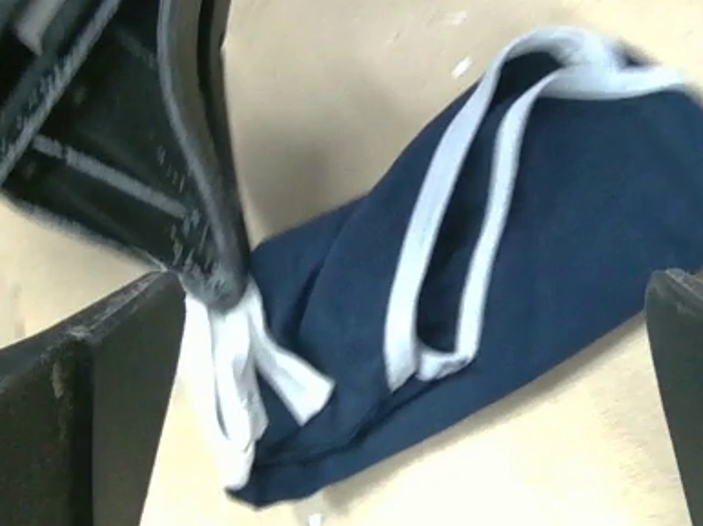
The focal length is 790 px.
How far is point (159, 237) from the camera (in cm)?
23.9
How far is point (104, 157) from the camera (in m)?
0.226
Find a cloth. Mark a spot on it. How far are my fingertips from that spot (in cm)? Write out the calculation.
Where the fingertips would meet: pixel (414, 287), depth ~ 15.0 cm
Cloth: pixel (570, 184), depth ~ 25.2 cm
Forward = object depth - fingertip depth = 25.2 - 15.0 = 10.2 cm
Right of the fingertips ~ 4.9 cm
Down from the fingertips ~ -2.2 cm
Total distance = sqrt(forward**2 + right**2 + down**2) = sqrt(10.2**2 + 4.9**2 + (-2.2)**2) = 11.5 cm
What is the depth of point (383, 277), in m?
0.258
